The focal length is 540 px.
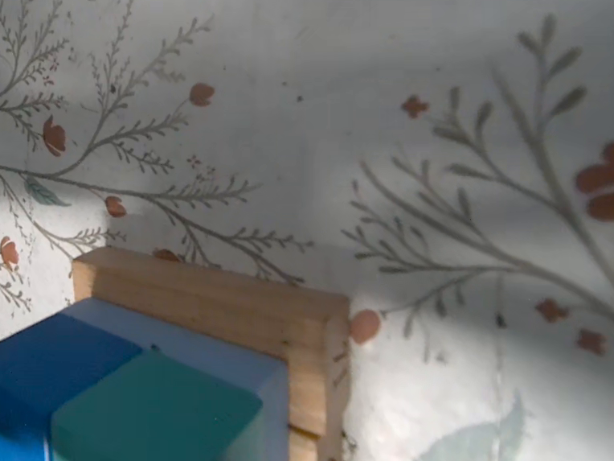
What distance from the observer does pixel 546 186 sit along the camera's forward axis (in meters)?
0.109

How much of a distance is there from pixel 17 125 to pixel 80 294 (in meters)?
0.063

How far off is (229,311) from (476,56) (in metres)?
0.067

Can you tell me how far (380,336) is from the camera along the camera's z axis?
0.128 meters

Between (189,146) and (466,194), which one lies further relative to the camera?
(189,146)

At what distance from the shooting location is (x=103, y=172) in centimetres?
15.1

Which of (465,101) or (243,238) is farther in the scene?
(243,238)

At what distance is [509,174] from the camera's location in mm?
111

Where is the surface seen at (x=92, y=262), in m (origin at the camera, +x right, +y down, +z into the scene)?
(-0.060, 0.009, 0.145)

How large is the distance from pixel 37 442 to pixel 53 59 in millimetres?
105

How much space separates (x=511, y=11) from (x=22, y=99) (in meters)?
0.135

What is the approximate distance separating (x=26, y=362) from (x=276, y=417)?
5.4 centimetres

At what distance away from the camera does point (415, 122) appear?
0.114 m

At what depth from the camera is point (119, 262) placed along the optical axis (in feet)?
0.475

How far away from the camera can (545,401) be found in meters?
0.119

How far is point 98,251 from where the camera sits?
152 millimetres

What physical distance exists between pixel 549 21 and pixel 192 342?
87 mm

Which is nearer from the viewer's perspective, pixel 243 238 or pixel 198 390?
pixel 198 390

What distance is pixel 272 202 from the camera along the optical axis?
13.1 centimetres

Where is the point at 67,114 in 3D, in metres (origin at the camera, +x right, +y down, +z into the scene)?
(-0.072, -0.033, 0.151)

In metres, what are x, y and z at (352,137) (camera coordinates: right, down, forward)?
(0.008, -0.018, 0.119)
